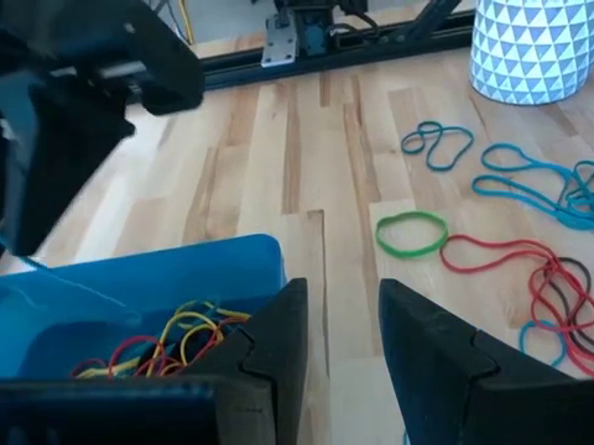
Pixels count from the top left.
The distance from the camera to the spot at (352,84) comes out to 543 millimetres.
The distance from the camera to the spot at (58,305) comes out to 350 millimetres.
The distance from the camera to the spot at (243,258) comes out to 318 millimetres.
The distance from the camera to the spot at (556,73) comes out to 407 millimetres.
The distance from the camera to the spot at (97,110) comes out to 192 millimetres.
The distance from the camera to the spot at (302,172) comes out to 442 millimetres.
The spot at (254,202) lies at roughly 425 millimetres from the camera.
